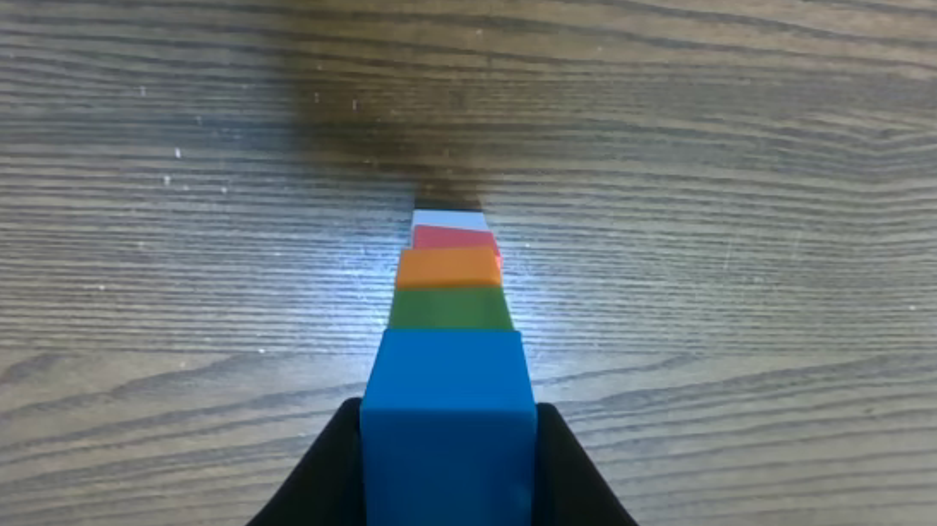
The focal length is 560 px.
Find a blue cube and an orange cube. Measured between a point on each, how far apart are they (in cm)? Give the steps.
Blue cube: at (446, 405), depth ≈ 8.1 cm
Orange cube: at (435, 268), depth ≈ 13.5 cm
Gap across the image ≈ 2.0 cm
Depth gap = 13.5 - 8.1 = 5.4 cm
Straight-line distance = √(gap across the image² + depth gap²) = √(2.0² + 5.4²) = 5.8 cm
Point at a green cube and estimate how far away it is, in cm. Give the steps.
Position in the image: (466, 307)
Edge pixels: (393, 308), (507, 308)
Size in the image = 507 - 393 = 114 px
Real size ≈ 2.3 cm
Depth = focal length × real size / size in the image = 560 × 2.3 / 114 = 11.3 cm
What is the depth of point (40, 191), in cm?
20.2
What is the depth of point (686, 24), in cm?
18.9
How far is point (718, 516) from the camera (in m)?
0.26
